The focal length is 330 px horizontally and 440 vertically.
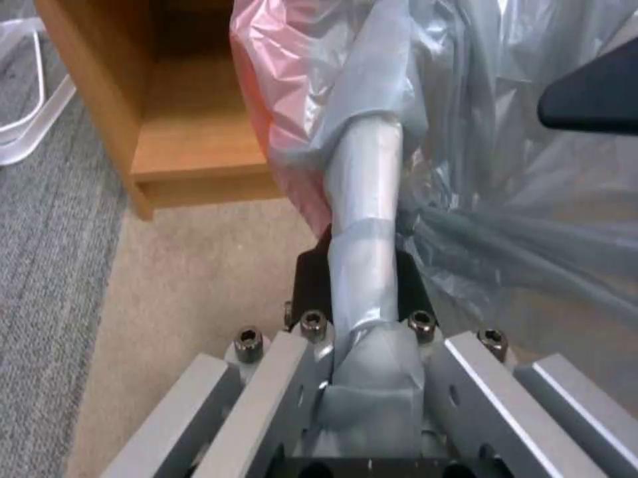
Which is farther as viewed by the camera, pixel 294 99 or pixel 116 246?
pixel 116 246

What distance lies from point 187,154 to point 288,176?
345 millimetres

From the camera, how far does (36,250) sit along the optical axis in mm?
432

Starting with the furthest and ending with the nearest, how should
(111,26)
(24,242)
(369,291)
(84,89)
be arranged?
(24,242) > (111,26) > (84,89) > (369,291)

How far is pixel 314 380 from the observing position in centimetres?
9.2

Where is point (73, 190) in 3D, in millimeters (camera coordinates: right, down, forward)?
(-365, -52, 476)

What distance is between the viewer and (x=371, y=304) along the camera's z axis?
0.10 m

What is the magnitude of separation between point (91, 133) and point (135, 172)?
0.660 ft

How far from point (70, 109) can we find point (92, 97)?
0.950 ft

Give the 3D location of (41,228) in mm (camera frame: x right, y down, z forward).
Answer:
(-387, -10, 447)

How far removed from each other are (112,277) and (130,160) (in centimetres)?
11.6

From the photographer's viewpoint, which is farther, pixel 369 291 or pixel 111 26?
pixel 111 26

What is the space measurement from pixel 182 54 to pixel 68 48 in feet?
0.76

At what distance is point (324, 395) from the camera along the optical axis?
9.4cm

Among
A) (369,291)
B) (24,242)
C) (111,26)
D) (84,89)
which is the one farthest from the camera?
(24,242)

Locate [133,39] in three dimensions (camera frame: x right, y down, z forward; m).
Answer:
(-0.248, -0.197, 0.428)

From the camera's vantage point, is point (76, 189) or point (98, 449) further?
point (76, 189)

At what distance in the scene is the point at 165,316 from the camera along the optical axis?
0.40 meters

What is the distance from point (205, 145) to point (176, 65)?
0.484ft

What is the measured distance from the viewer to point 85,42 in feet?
1.05

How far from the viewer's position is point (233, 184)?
447 mm

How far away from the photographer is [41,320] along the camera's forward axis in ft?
1.29

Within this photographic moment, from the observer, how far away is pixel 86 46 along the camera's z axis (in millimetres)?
325
